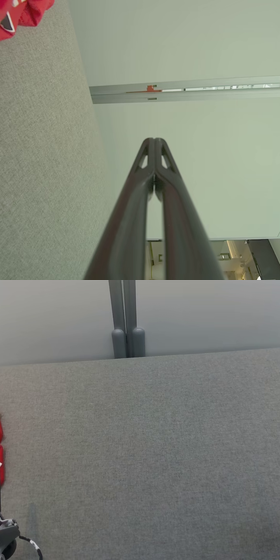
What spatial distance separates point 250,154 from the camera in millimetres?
814

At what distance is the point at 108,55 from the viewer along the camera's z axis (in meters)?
0.652

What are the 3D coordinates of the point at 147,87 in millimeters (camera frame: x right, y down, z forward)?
(29, -196, 702)

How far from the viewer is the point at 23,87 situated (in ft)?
0.670

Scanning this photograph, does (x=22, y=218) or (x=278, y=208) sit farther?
(x=278, y=208)

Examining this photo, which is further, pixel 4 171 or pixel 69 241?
pixel 69 241

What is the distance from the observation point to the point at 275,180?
882 mm

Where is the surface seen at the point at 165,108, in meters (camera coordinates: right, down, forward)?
(0.099, -0.123, 0.740)

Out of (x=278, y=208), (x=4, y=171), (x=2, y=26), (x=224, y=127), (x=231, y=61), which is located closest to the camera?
(x=2, y=26)

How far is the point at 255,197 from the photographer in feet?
3.108

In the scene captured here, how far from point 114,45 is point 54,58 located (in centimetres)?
42.5

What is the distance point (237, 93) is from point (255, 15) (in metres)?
0.250

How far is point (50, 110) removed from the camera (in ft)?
0.815

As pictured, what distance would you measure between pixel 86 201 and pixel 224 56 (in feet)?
2.011

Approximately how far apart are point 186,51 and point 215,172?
1.841 feet

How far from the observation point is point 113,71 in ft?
2.235

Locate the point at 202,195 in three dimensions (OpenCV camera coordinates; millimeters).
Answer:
(322, 285, 971)

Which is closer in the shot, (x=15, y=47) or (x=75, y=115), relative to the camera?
(x=15, y=47)

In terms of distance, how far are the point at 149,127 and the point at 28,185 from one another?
610 mm

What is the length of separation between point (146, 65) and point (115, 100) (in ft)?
0.597

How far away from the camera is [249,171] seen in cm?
86.3

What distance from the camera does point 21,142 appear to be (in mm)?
200

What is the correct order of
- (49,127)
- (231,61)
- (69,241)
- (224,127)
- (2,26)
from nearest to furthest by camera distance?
(2,26), (49,127), (69,241), (231,61), (224,127)
